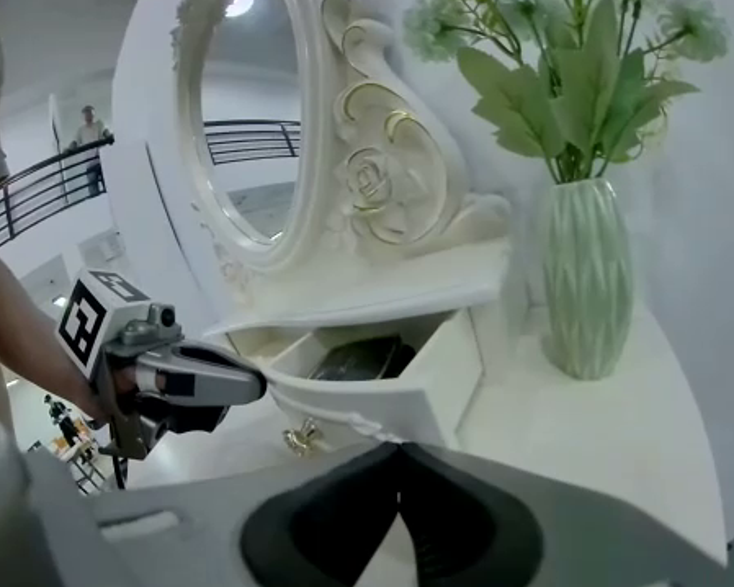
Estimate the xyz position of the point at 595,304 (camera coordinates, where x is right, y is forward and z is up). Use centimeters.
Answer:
(12.2, 10.0, -0.3)

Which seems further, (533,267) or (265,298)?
(265,298)

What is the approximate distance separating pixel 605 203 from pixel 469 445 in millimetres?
159

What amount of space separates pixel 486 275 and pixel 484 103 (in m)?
0.094

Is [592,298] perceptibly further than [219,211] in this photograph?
No

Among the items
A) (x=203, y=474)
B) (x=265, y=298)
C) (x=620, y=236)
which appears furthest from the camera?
(x=265, y=298)

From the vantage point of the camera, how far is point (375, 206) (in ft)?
0.873

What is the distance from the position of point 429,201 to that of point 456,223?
37 mm

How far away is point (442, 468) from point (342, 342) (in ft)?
0.518

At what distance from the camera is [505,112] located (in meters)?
0.102

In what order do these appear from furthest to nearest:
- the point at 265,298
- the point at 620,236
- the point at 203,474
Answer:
the point at 265,298 → the point at 203,474 → the point at 620,236

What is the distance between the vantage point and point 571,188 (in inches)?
3.83

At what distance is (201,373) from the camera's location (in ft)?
0.554

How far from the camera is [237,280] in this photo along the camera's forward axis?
609 millimetres

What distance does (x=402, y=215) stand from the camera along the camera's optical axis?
0.267 meters

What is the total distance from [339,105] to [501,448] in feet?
1.144

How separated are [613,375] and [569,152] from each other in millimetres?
145

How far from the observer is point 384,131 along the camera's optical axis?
24.0 centimetres

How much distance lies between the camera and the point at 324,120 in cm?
26.5

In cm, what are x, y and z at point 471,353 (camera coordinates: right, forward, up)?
(7.0, 15.3, -4.0)

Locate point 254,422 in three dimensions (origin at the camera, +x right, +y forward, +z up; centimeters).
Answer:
(-14.0, 26.5, -15.1)

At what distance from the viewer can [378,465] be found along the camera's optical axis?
82 millimetres

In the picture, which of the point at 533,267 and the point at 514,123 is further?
the point at 533,267
